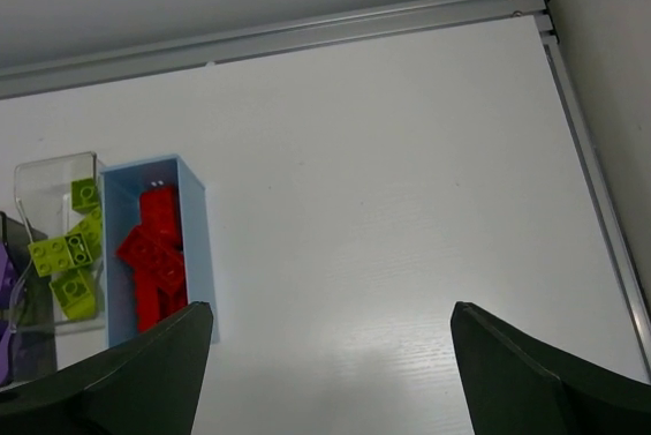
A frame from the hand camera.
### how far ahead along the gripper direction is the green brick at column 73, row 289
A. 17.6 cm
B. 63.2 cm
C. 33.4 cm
A.

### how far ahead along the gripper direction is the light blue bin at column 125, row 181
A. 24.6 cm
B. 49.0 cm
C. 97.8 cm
A.

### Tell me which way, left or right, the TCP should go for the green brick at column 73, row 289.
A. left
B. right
A.

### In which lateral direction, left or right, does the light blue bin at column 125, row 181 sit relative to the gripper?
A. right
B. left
B.

